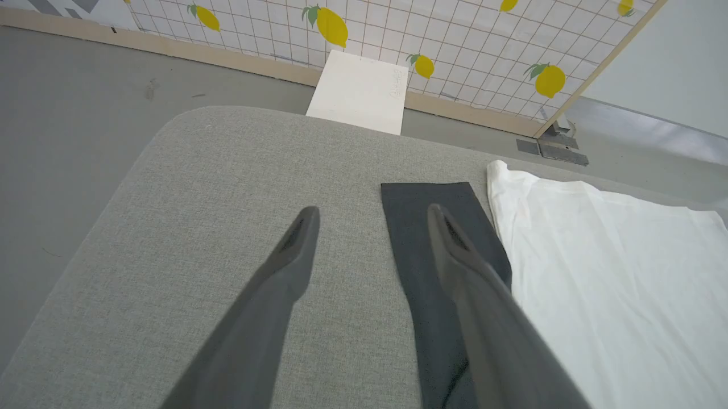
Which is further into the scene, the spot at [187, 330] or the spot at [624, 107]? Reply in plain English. I'd go with the spot at [624, 107].
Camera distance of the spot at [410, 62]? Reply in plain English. About 762 mm.
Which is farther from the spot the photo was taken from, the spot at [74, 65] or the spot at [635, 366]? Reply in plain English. The spot at [74, 65], I'd say.
